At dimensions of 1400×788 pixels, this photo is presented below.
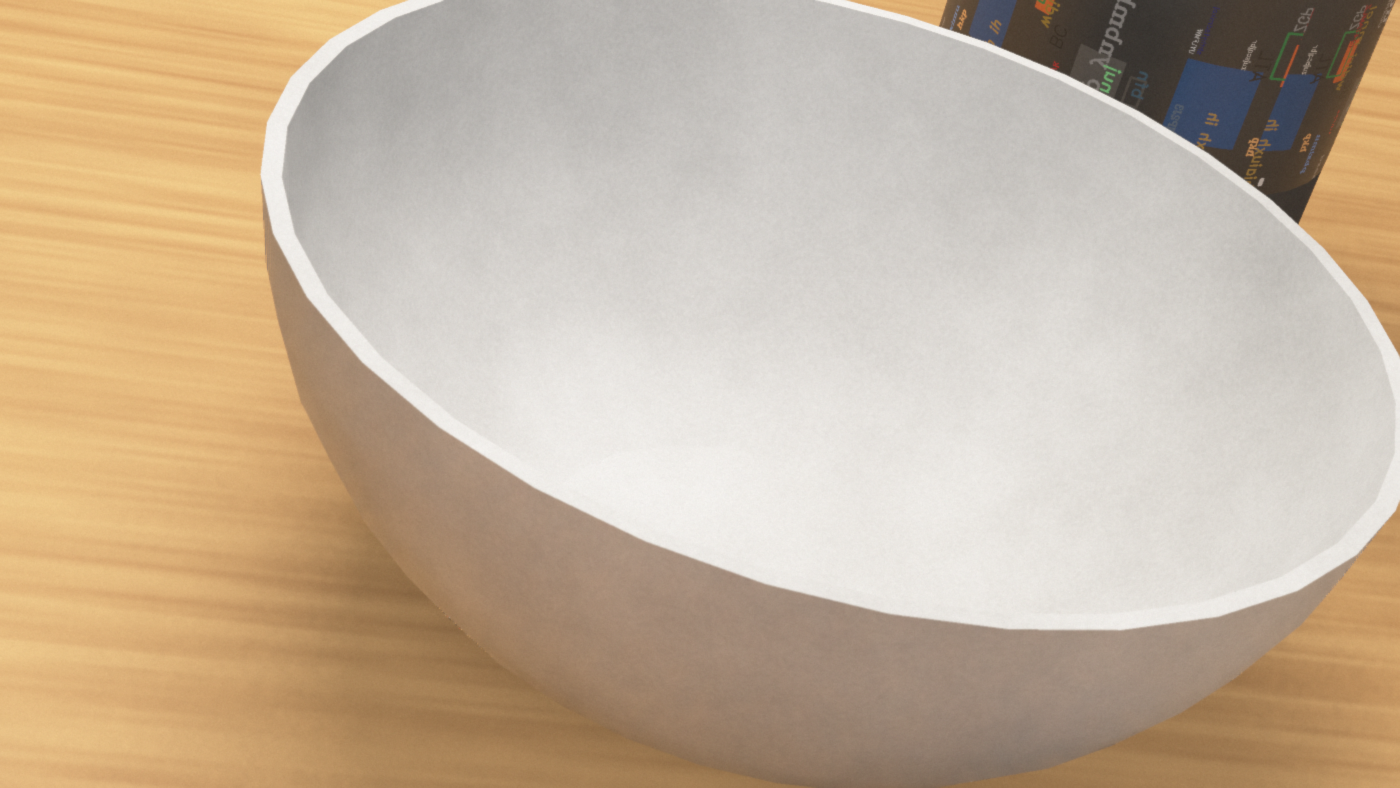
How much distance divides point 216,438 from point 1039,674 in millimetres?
165

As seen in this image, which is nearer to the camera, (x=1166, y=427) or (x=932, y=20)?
(x=1166, y=427)

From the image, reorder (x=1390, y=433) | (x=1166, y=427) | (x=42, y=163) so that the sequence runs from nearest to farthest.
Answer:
1. (x=1390, y=433)
2. (x=1166, y=427)
3. (x=42, y=163)

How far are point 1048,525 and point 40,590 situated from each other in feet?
0.56

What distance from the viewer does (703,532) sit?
41.5 centimetres

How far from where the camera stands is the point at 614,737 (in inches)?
14.67

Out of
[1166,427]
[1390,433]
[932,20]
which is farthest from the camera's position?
[932,20]

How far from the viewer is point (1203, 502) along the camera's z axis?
407 millimetres

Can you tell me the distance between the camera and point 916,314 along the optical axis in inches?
17.75

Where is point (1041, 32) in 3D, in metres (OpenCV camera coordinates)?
(0.068, -0.072, 0.480)

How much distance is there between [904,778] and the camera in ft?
1.09

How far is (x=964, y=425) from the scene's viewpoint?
442 millimetres

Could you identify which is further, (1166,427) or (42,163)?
(42,163)

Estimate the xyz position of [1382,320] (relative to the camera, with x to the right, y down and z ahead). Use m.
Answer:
(0.156, -0.017, 0.548)

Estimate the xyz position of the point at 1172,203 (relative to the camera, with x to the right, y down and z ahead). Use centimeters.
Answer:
(8.5, -3.4, 43.0)

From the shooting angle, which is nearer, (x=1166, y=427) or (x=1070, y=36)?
(x=1166, y=427)

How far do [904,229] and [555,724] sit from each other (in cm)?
13.0

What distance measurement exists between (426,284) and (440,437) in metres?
0.11

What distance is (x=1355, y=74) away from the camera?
1.608 ft

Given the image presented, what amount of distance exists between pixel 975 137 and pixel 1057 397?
0.169 feet

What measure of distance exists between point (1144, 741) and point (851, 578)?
56 millimetres

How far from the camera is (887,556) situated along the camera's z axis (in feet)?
1.38

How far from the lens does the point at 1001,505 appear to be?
432 mm
